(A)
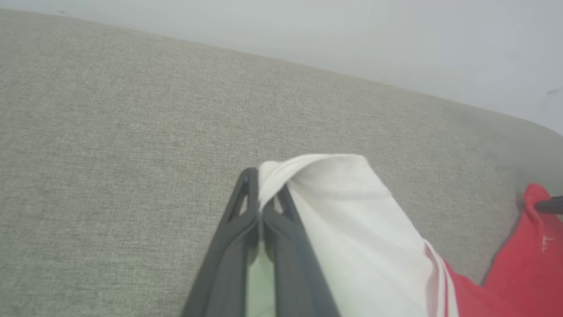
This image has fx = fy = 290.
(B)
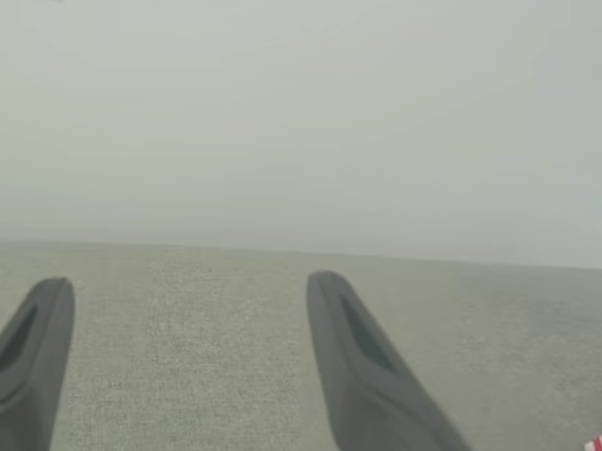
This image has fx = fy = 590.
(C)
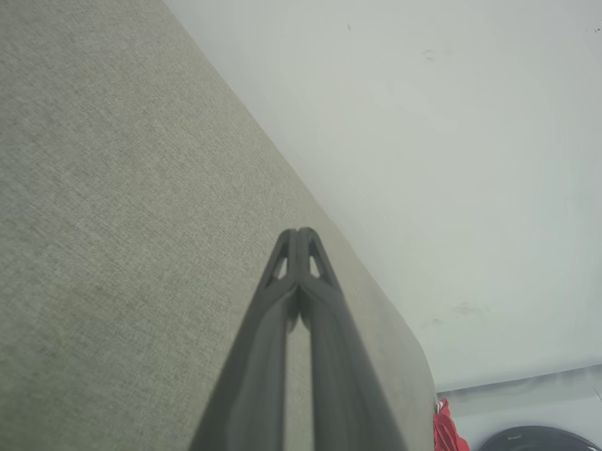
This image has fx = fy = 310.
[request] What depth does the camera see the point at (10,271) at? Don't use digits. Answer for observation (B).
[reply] thirty-nine centimetres
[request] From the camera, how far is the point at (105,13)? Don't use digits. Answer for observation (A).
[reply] forty-nine centimetres
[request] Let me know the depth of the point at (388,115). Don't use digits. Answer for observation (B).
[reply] sixty-seven centimetres
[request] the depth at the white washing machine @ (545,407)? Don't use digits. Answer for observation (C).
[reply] one hundred three centimetres
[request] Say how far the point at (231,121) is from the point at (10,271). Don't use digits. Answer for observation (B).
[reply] thirty centimetres
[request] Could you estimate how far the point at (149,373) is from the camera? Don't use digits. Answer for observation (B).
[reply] thirty-two centimetres
